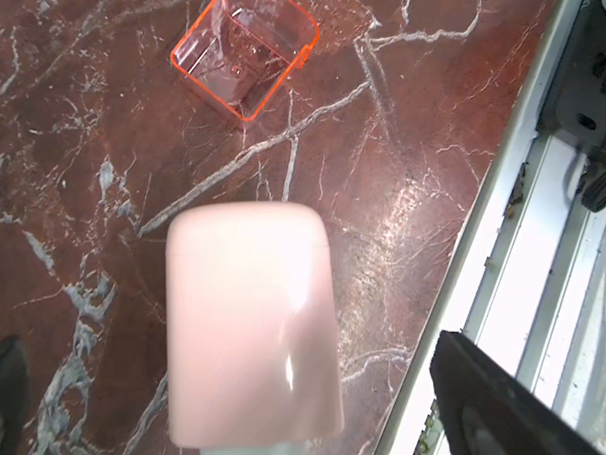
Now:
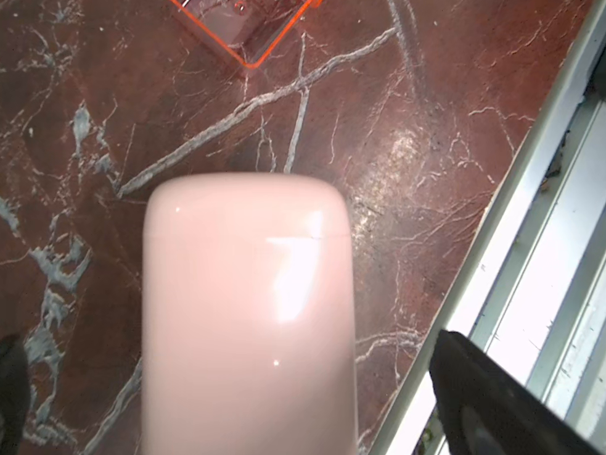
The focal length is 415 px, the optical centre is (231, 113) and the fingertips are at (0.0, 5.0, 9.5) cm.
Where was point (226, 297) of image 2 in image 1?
[233, 298]
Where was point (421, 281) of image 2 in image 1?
[407, 301]
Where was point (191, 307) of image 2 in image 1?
[205, 307]
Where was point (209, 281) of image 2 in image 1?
[219, 286]
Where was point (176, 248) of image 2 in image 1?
[191, 261]
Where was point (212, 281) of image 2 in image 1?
[222, 285]
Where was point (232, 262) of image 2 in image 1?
[236, 270]
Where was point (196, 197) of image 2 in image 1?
[205, 220]
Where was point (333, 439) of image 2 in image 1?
[326, 414]
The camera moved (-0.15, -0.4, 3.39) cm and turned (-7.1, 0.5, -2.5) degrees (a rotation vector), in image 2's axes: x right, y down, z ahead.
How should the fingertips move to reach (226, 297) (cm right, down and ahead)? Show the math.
Same point in image 1: (233, 298)
Lens distortion: small
Corrected for the turn = (233, 298) rotated by (7.1, -0.5, 2.5) degrees = (223, 239)
Shift in y = 239 − 297 = -58 px
Pixels from centre = 239 − 113 = 126 px
Depth = (focal length × move down − pixels from centre × move ahead) ÷ shift = (415 × (-0.4) − 126 × 3.39) ÷ (-58) = (-166 − 427.14) ÷ (-58) = -593.14 ÷ (-58) = 10.2 cm
Right of the camera ≈ -0.1 cm
Down from the camera ≈ 4.2 cm
From the fingertips = (right, down, depth) − fingertips = (-0.1, 4.2, 10.2) − (0.0, 5.0, 9.5) = (-0.1, -0.8, 0.7) cm
Between the fingers? maybe
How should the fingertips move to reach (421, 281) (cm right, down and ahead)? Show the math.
Same point in image 1: (407, 301)
Lens distortion: small
Corrected for the turn = (407, 301) rotated by (7.1, -0.5, 2.5) degrees = (388, 248)
Shift in x = 388 − 421 = -33 px
Pixels from centre = 388 − 231 = 157 px
Depth = (focal length × move right − pixels from centre × move ahead) ÷ shift = (415 × (-0.15) − 157 × 3.39) ÷ (-33) = (-62.25 − 532.23) ÷ (-33) = -594.48 ÷ (-33) = 18.0 cm
Right of the camera ≈ 8.3 cm
Down from the camera ≈ 6.8 cm
From the fingertips = (right, down, depth) − fingertips = (8.3, 6.8, 18.0) − (0.0, 5.0, 9.5) = (8.3, 1.8, 8.5) cm
Between the fingers? no
